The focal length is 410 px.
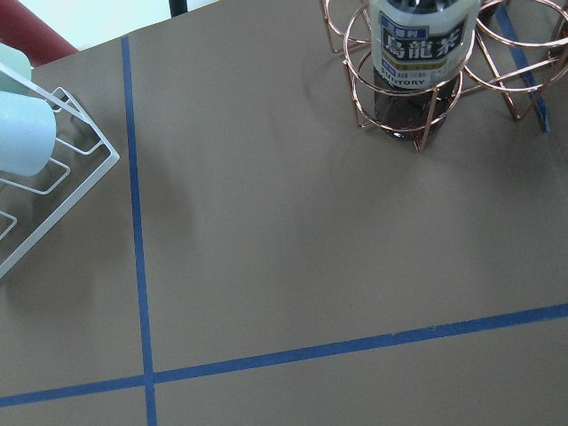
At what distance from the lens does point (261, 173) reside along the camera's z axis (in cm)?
41.5

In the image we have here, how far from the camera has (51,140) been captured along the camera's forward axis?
37.7 cm

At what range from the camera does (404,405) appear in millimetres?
336

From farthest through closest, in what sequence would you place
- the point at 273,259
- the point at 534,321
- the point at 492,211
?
the point at 273,259
the point at 492,211
the point at 534,321

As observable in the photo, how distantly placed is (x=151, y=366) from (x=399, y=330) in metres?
0.24

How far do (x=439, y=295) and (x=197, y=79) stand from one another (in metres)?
0.34

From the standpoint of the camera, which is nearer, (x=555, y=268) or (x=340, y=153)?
(x=555, y=268)

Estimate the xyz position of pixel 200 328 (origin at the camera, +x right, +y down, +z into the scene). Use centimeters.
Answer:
(-8.1, 10.9, 39.5)

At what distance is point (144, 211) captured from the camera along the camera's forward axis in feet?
1.44

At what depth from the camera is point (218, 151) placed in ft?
1.42

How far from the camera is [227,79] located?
0.45 meters

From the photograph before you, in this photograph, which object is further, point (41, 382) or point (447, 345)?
point (41, 382)

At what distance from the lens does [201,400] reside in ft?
1.25

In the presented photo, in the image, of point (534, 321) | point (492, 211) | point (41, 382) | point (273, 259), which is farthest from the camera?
point (41, 382)

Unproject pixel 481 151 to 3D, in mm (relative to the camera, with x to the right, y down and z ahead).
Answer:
(174, -57, 365)

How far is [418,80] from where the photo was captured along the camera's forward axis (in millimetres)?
271

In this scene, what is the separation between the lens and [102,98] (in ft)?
1.61

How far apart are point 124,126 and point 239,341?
27.5cm

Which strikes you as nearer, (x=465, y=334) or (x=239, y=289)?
(x=465, y=334)

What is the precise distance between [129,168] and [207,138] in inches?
3.78

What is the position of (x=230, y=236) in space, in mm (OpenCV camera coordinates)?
(-54, 21, 409)

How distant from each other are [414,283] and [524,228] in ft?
0.33

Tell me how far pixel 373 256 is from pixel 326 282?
1.90 inches
